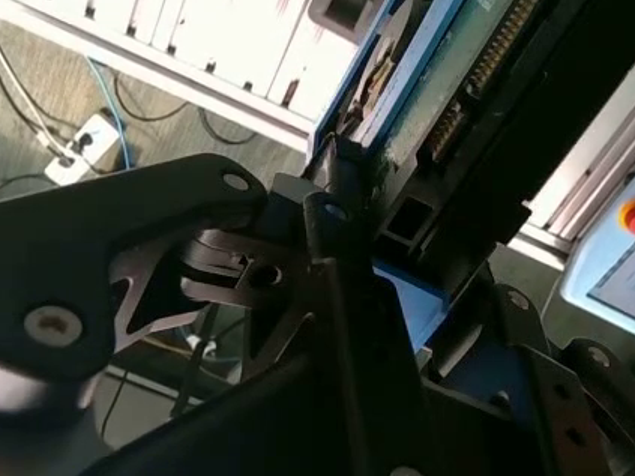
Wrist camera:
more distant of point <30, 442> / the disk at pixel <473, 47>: The disk at pixel <473, 47>.
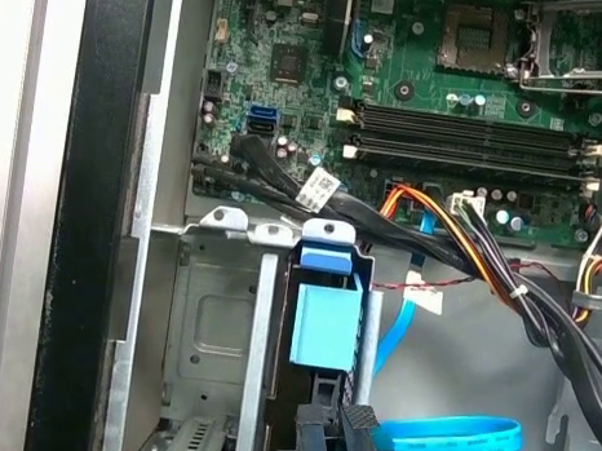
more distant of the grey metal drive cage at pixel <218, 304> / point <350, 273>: The grey metal drive cage at pixel <218, 304>.
